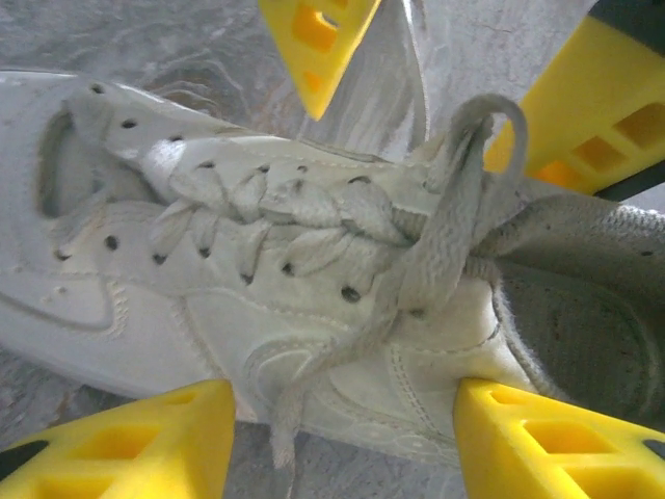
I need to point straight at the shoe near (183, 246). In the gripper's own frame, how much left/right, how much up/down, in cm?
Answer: 4 left, 3 up
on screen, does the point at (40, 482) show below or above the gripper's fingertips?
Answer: below
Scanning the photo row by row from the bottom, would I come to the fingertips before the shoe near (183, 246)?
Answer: yes
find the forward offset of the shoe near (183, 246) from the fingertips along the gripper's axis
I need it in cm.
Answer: 2
